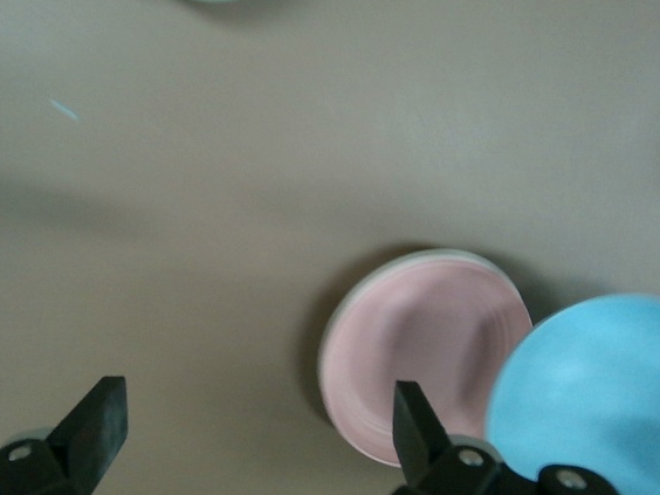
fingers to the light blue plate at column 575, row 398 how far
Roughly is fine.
34 centimetres

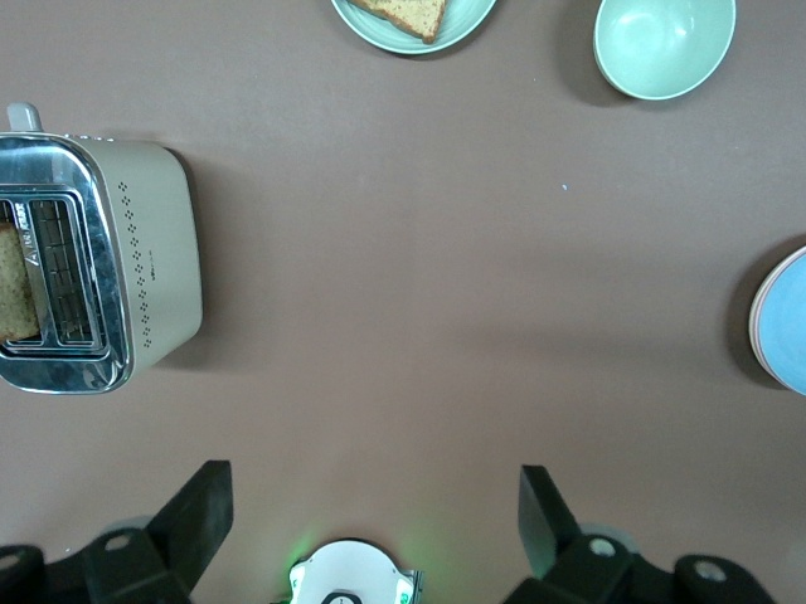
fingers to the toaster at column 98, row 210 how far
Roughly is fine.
42 centimetres

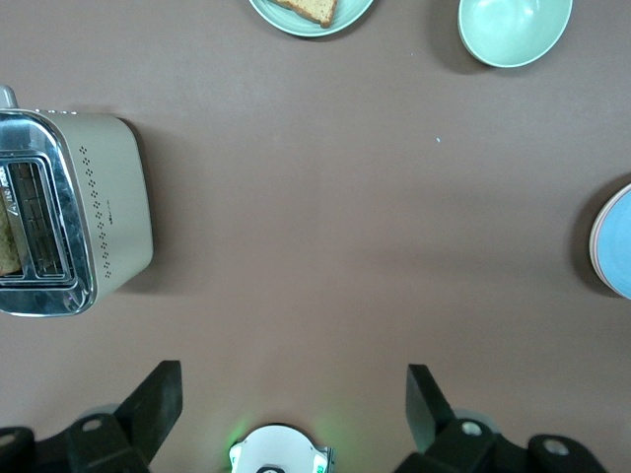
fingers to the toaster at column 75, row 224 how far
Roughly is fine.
41 centimetres

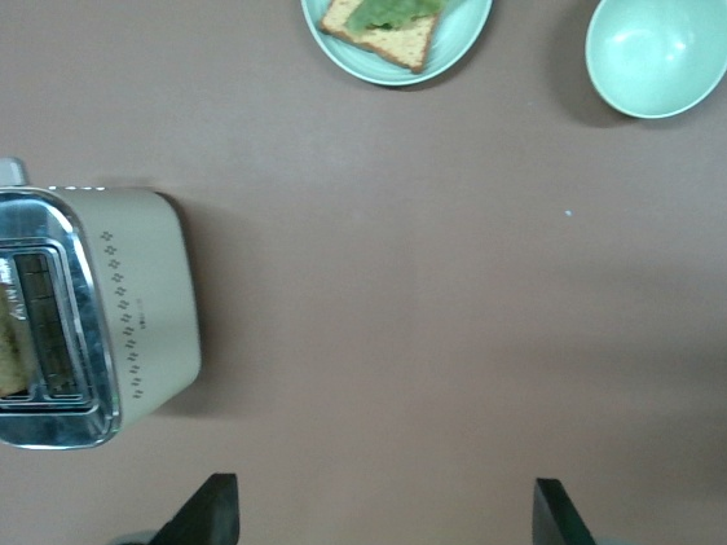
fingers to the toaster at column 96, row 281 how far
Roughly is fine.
42 centimetres

